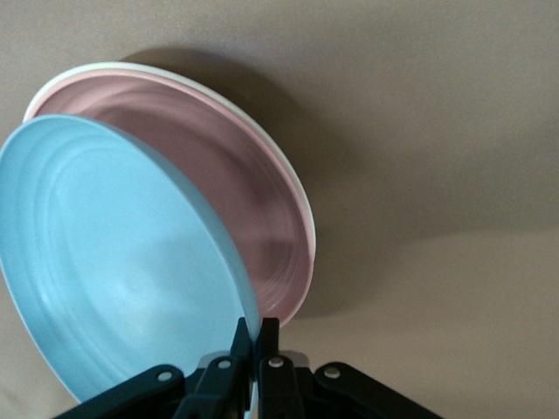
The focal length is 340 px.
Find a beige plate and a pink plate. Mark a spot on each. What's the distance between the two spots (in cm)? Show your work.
Beige plate: at (297, 182), depth ≈ 16.7 cm
Pink plate: at (253, 209), depth ≈ 19.9 cm
Difference in the image plane ≈ 2.8 cm
Depth difference = 19.9 - 16.7 = 3.2 cm
Straight-line distance = √(difference in the image plane² + depth difference²) = √(2.8² + 3.2²) = 4.3 cm
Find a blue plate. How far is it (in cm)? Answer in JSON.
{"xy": [113, 261], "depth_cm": 18.4}
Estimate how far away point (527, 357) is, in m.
0.229
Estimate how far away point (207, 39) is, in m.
0.166
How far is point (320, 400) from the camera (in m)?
0.106
